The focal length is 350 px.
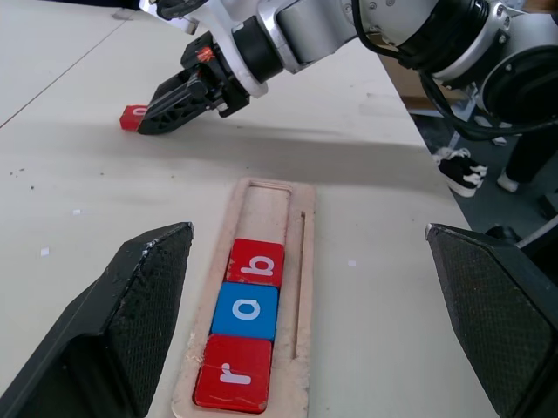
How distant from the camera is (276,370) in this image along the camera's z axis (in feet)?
0.525

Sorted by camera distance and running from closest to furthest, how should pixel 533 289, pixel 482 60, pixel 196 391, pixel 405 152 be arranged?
pixel 533 289 < pixel 196 391 < pixel 482 60 < pixel 405 152

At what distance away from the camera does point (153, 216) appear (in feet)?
0.724

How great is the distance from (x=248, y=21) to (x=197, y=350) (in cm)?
22.3

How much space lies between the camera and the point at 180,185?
9.63 inches

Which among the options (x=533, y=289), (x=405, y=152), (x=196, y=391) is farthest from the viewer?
(x=405, y=152)

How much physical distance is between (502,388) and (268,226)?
167 mm

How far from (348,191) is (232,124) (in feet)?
0.409

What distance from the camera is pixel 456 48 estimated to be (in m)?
0.241

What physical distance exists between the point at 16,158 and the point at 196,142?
0.425 ft

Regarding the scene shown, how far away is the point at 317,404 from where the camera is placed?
153 mm

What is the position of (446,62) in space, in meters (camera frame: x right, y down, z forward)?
(0.124, -0.110, 0.250)

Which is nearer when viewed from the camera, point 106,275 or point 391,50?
point 106,275

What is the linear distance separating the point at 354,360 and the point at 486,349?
10.5 centimetres

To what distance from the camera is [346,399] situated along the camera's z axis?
0.512ft

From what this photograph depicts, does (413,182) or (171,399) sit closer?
(171,399)

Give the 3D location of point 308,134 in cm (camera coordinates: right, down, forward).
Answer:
(2.8, -7.2, 31.9)

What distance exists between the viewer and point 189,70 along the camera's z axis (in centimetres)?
27.1

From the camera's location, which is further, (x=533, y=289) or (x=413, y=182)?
(x=413, y=182)

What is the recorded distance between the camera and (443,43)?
0.784 feet

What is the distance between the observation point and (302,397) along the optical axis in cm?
15.2

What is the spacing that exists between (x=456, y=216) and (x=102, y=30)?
1.591ft

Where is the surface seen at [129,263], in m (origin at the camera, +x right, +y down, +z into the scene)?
(-0.031, 0.011, 0.071)
